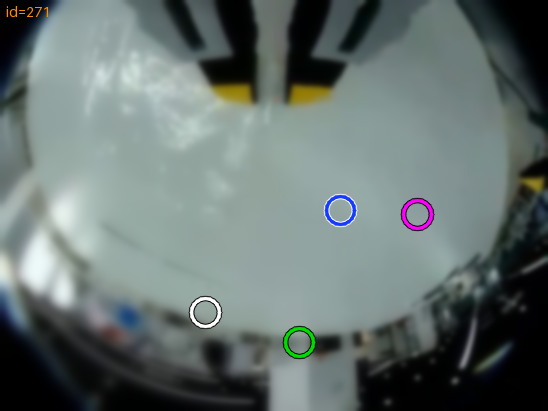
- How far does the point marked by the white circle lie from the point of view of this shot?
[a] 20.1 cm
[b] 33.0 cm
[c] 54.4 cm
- c
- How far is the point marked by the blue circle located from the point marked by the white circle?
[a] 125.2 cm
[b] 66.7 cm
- b
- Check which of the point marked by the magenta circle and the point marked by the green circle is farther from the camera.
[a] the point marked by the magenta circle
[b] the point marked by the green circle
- b
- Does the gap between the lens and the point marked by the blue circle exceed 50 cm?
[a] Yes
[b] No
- b
